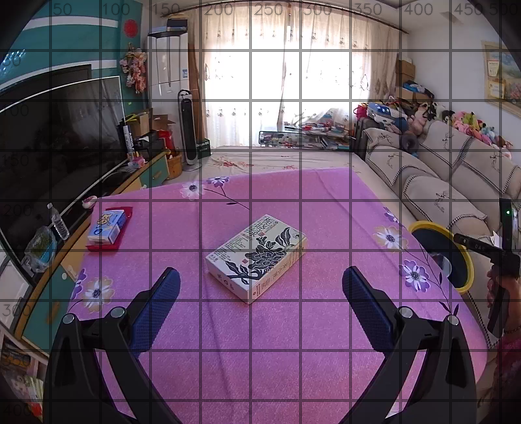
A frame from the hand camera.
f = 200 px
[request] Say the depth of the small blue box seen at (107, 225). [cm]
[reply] 27.0 centimeters
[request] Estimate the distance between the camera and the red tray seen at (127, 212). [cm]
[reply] 32.9 centimeters
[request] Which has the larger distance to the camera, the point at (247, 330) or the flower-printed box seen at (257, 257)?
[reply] The flower-printed box seen at (257, 257)
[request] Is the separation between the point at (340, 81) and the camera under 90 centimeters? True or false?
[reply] False
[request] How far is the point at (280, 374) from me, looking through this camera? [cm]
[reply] 14.2 centimeters
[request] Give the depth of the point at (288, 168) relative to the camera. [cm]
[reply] 180.2 centimeters
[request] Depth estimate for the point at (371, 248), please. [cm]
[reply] 27.3 centimeters
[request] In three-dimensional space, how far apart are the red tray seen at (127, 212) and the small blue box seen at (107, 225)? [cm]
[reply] 6.4 centimeters
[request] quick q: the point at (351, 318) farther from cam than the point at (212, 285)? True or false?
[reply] False
